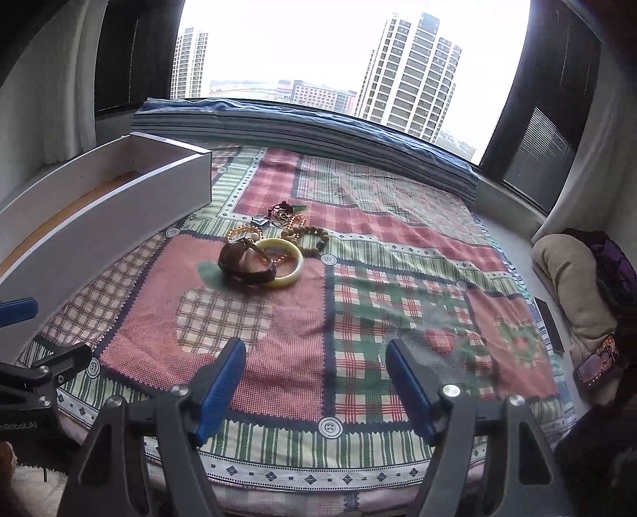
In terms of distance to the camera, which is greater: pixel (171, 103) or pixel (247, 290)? pixel (171, 103)
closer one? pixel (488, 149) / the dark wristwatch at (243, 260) dark wristwatch at (243, 260)
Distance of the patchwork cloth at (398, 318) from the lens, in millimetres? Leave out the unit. 304
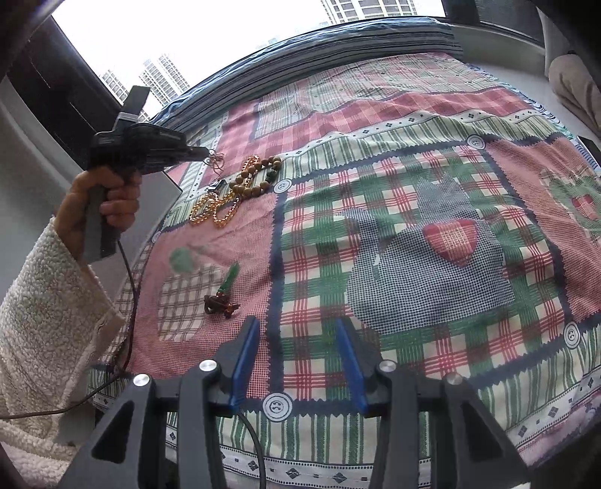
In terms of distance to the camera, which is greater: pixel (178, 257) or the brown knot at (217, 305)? pixel (178, 257)
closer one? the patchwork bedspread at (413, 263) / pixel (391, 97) patchwork bedspread at (413, 263)
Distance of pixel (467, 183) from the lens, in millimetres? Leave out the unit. 171
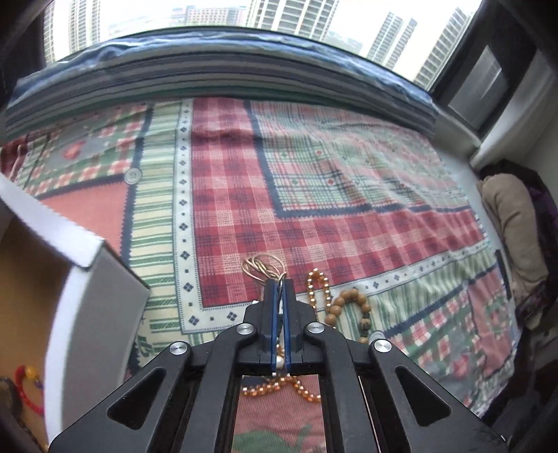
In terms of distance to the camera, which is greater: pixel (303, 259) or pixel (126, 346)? pixel (303, 259)
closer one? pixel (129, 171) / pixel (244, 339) pixel (244, 339)
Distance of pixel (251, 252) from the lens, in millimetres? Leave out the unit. 218
